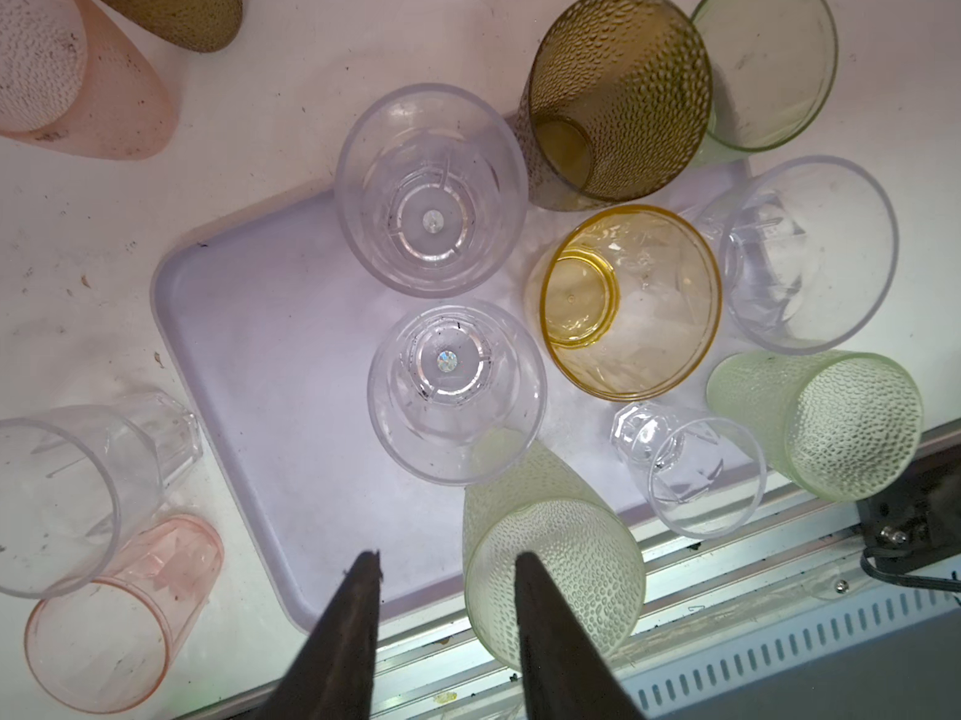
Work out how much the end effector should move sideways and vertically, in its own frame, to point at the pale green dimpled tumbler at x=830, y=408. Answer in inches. 7.7 to the right, 1.3 down
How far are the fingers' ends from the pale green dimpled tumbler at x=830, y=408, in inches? 8.9
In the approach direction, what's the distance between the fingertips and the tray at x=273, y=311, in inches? 7.5
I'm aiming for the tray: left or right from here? left
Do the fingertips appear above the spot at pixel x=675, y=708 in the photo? yes
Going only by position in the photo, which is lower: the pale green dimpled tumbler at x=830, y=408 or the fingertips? the fingertips
